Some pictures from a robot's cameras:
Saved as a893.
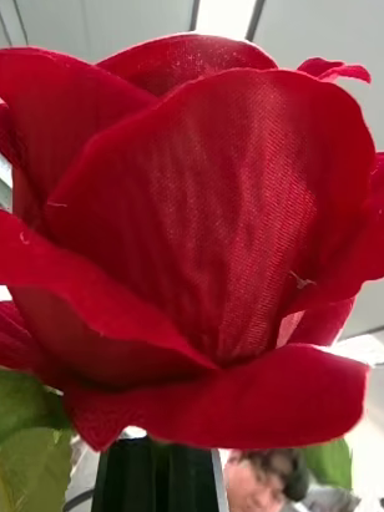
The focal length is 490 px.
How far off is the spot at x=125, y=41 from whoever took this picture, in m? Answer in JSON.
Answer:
{"answer_m": 3.42}
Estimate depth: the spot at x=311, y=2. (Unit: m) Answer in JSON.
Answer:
{"answer_m": 2.18}
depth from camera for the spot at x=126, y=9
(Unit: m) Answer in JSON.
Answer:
{"answer_m": 3.09}
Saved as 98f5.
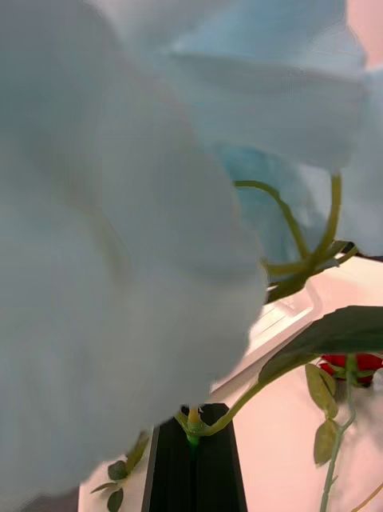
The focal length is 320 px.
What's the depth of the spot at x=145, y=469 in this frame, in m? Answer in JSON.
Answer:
{"answer_m": 0.51}
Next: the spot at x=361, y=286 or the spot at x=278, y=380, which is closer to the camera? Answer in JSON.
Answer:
{"answer": "spot at x=278, y=380"}
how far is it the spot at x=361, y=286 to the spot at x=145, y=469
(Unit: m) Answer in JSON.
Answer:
{"answer_m": 0.52}
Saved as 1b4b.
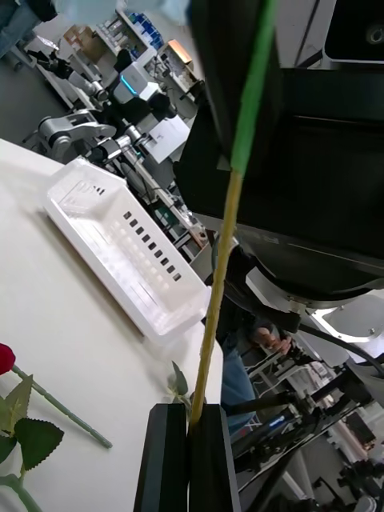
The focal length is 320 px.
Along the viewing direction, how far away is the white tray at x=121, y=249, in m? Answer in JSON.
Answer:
{"answer_m": 0.77}
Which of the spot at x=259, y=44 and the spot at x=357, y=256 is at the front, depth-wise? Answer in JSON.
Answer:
{"answer": "spot at x=259, y=44"}
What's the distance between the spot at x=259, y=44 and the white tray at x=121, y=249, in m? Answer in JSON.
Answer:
{"answer_m": 0.72}
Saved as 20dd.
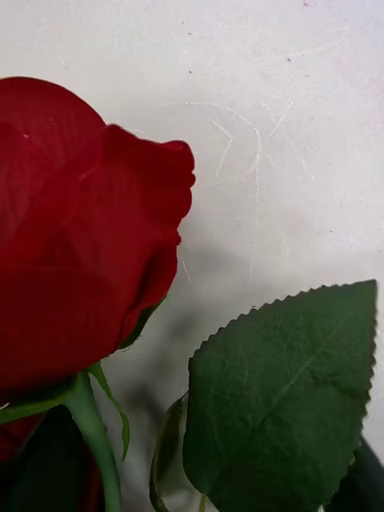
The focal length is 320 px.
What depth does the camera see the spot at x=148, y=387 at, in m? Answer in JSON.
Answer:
{"answer_m": 0.11}
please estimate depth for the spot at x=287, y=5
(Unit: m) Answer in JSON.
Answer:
{"answer_m": 0.11}
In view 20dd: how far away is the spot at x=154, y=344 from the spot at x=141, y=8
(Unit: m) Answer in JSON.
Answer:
{"answer_m": 0.12}
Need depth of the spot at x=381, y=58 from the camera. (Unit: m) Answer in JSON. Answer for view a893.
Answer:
{"answer_m": 2.19}
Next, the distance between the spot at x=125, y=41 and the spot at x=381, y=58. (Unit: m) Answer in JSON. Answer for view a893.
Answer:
{"answer_m": 1.95}
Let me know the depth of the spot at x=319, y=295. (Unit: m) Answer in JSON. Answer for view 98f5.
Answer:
{"answer_m": 0.67}
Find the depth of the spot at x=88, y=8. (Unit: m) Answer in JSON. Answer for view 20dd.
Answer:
{"answer_m": 0.11}
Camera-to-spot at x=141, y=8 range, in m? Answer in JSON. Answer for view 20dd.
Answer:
{"answer_m": 0.11}
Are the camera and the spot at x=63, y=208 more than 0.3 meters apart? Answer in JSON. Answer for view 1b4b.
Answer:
{"answer": true}
